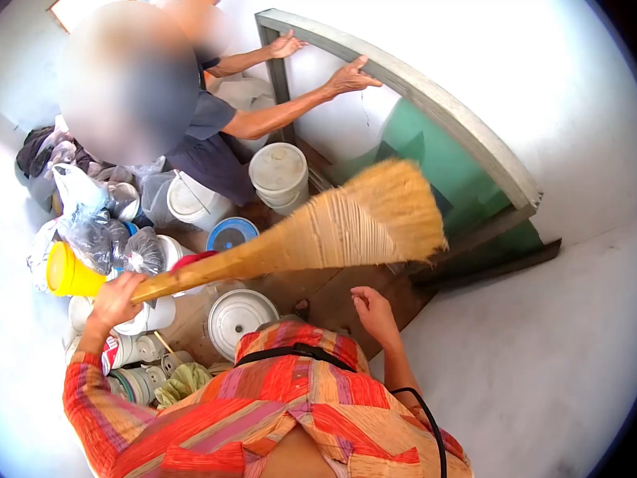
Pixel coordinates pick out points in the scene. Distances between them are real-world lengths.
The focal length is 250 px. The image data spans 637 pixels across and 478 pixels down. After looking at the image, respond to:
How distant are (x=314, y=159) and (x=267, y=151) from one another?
42.6cm

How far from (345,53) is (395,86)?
159 millimetres

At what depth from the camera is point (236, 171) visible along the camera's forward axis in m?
1.022

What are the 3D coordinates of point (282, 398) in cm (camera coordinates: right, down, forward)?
(-3.6, 17.7, 22.7)

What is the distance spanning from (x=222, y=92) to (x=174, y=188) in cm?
63.2

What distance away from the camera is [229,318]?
1111mm

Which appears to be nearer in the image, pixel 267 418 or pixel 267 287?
pixel 267 418

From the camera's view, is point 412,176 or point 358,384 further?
point 412,176

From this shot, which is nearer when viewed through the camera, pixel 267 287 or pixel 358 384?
pixel 358 384

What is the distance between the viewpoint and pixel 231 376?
0.243 m

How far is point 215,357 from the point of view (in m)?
1.219

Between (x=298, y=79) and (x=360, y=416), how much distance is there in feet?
4.284

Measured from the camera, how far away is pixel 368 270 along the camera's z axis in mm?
1382

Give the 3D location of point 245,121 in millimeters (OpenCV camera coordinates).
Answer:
(-174, -291, 536)

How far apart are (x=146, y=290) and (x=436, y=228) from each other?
2.042 feet

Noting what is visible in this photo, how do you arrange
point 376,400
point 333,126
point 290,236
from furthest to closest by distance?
point 333,126
point 290,236
point 376,400

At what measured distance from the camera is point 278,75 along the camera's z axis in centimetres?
86.9

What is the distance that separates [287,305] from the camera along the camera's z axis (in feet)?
4.596

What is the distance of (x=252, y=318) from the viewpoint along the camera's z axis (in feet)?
3.639

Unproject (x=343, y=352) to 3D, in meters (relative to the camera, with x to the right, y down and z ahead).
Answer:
(0.056, 0.239, 0.479)

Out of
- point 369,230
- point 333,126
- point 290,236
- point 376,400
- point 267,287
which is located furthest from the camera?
point 267,287

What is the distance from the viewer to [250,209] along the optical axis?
1.533 meters

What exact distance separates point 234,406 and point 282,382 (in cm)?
7.7
